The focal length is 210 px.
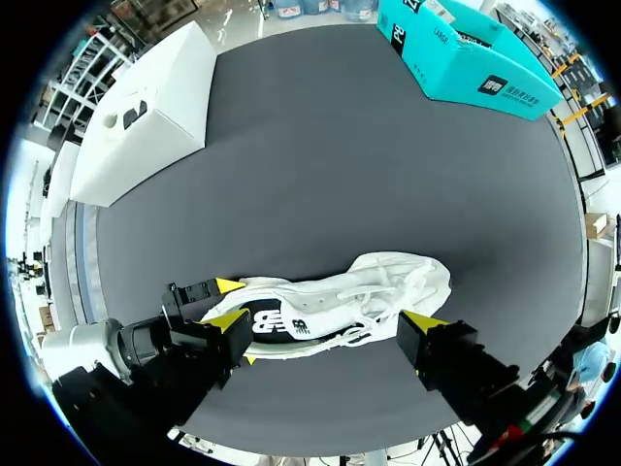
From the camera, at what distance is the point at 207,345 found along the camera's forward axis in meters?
0.06

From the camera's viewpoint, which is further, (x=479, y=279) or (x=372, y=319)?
(x=479, y=279)

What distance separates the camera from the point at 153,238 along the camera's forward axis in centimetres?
28.2

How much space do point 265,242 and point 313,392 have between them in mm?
252

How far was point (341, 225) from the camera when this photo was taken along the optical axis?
0.27 m

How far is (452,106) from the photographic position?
0.27 meters

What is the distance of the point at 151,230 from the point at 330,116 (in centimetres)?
37.9

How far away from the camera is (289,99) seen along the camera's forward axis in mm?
278

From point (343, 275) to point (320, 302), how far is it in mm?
36

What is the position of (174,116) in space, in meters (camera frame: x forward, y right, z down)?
(0.186, -0.210, -0.171)

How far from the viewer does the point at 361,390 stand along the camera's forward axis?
0.26 meters

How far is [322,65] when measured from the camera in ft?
0.92

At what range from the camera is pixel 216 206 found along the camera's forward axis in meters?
0.28

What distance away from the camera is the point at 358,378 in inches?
10.21

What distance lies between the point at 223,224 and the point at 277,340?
18.0 centimetres

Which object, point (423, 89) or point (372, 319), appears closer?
point (372, 319)

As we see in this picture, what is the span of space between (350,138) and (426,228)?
17.0 centimetres

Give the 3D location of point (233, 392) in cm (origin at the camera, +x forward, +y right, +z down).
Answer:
(26.7, -16.9, 28.3)

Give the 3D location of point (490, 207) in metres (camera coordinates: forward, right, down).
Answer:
(0.258, 0.279, -0.053)

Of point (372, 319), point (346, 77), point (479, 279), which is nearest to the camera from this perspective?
point (372, 319)

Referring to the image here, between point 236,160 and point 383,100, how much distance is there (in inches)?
10.18

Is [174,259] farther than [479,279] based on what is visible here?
Yes

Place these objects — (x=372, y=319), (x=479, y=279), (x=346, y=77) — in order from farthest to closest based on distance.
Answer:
(x=346, y=77) > (x=479, y=279) > (x=372, y=319)
